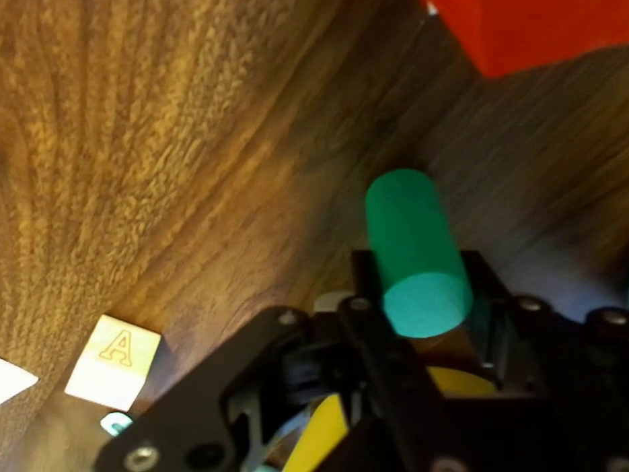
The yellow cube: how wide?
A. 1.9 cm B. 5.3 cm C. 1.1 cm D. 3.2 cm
D

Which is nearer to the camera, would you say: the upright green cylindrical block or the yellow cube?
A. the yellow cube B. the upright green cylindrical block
B

